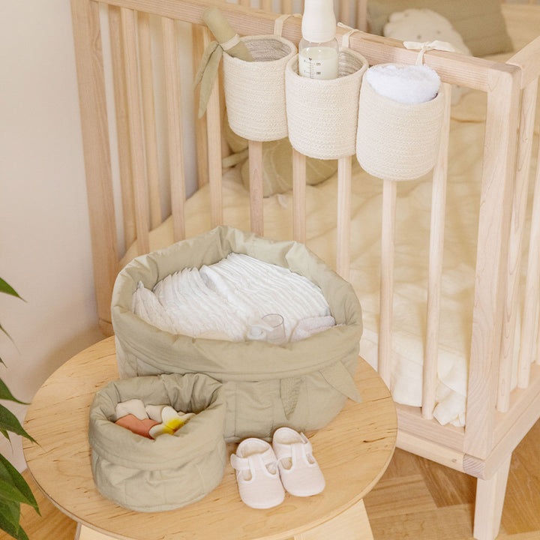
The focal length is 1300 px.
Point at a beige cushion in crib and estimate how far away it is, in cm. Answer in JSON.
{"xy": [280, 165], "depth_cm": 250.4}
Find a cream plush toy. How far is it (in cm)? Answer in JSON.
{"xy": [426, 32], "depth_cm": 284.6}
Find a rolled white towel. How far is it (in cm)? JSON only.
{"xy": [404, 82], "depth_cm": 181.6}
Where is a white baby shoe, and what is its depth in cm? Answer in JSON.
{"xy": [297, 463], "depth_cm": 171.7}
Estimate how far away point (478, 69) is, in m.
1.82
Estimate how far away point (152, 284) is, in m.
1.94
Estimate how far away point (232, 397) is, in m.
1.74
